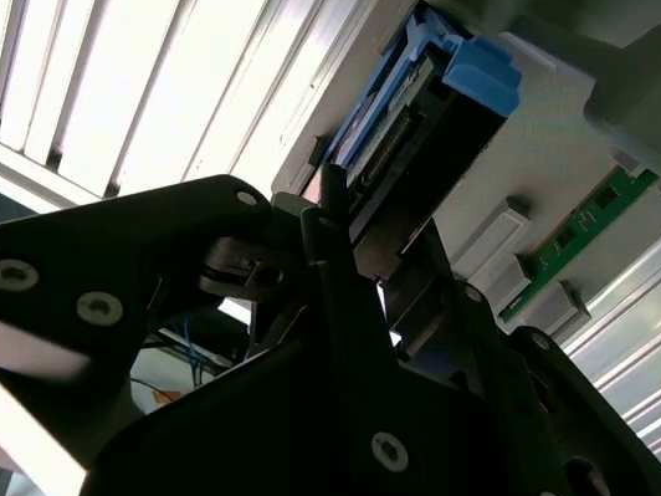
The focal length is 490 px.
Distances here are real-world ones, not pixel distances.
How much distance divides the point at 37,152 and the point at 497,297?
29.7cm

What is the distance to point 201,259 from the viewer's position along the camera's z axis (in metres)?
0.106

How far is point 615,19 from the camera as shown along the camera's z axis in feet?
0.749

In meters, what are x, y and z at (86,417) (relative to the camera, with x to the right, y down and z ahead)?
(-0.034, 0.024, 0.068)

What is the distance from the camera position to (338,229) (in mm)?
117

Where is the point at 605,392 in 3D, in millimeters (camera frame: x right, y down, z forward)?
(198, 104, 351)

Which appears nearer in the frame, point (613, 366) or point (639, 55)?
point (639, 55)

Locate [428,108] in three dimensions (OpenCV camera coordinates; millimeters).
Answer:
(26, -37, 129)

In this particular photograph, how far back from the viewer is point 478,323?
0.369 ft

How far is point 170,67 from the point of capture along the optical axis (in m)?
0.271

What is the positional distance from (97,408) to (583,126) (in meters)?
0.261

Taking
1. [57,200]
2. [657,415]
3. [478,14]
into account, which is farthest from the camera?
[657,415]

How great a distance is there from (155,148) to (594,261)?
0.272 meters

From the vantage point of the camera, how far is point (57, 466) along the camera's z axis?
0.215 ft

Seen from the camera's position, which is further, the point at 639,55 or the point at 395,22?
the point at 395,22

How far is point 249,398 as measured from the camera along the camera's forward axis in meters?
0.073

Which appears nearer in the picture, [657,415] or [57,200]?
[57,200]

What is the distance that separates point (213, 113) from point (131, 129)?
53mm

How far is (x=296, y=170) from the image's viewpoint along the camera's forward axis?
0.285 meters

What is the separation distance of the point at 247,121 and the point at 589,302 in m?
0.239

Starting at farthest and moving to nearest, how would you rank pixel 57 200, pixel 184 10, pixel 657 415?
pixel 657 415 → pixel 57 200 → pixel 184 10

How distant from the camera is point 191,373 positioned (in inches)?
52.67

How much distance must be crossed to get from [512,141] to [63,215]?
0.762 ft
